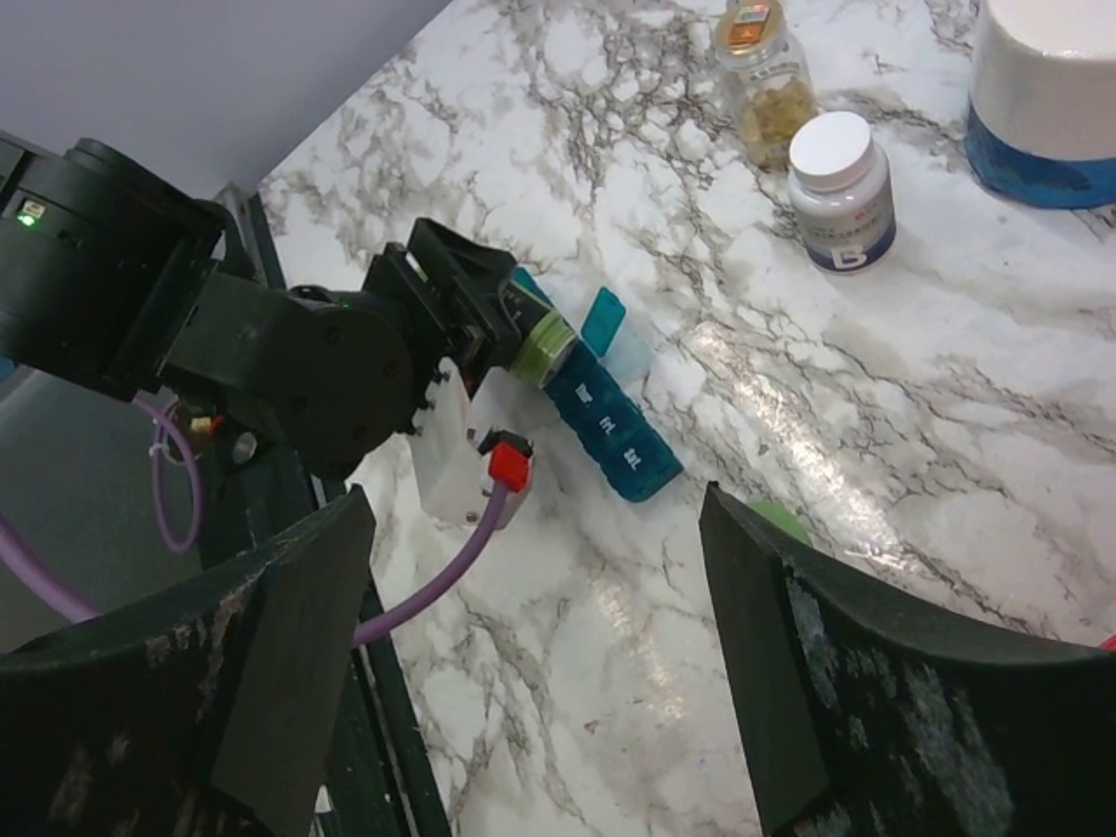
Q: Give me the range from the camera to the small white-capped bottle at (x=839, y=182). I need it in m. Just the number.
A: 0.336
Q: What does the small white-capped bottle at (x=839, y=182) measure across? I need it in m. Just the number.
A: 0.048
